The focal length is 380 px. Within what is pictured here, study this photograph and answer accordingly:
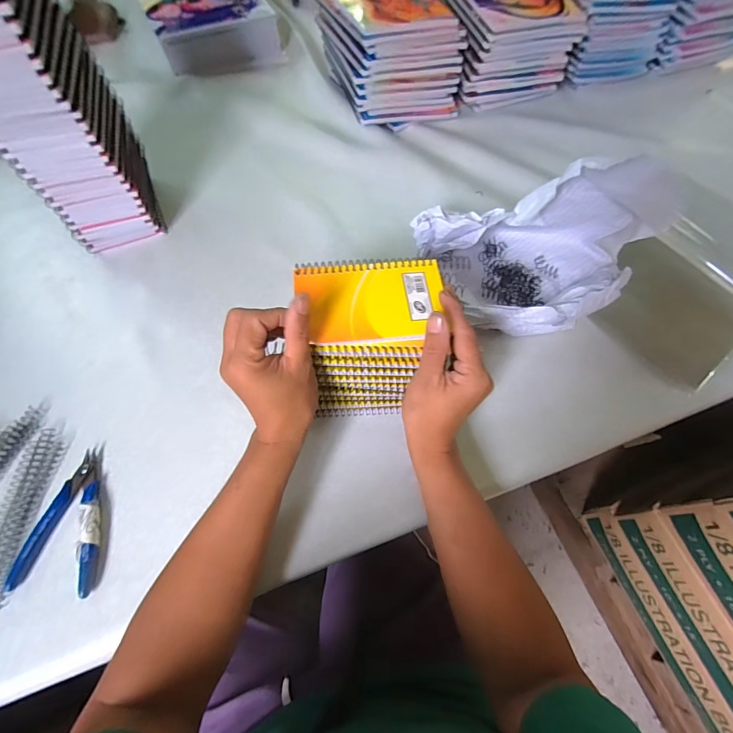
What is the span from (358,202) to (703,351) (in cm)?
45.3

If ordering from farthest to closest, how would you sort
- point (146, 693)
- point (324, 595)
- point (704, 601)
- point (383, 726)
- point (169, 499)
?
point (704, 601) → point (324, 595) → point (169, 499) → point (383, 726) → point (146, 693)

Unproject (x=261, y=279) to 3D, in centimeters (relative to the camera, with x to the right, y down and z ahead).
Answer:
(-13.5, -11.2, 48.2)

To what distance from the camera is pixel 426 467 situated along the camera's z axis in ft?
1.04

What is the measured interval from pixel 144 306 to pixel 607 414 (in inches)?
21.62

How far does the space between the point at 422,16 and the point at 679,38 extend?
0.45 meters

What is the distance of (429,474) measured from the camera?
31.7 centimetres

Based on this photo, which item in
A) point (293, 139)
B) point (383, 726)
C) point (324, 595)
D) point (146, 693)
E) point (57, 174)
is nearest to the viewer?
point (146, 693)

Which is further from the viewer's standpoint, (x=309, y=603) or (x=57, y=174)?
(x=309, y=603)

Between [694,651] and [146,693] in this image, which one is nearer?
[146,693]

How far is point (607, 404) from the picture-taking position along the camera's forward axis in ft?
1.34

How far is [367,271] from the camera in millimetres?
338

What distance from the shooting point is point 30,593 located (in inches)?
12.71

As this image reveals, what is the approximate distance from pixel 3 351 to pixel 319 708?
498 mm

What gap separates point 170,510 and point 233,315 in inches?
8.11

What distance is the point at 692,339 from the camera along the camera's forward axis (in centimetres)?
41.5

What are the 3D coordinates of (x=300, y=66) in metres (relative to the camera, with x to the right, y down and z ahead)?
(-0.119, -0.542, 0.678)

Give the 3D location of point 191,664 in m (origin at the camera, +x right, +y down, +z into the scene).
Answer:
(-0.119, 0.203, 0.256)

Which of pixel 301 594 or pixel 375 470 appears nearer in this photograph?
pixel 375 470

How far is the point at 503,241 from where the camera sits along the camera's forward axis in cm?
49.0

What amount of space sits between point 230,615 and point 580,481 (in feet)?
3.15

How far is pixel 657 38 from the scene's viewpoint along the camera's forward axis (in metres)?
0.62

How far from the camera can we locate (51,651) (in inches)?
11.98
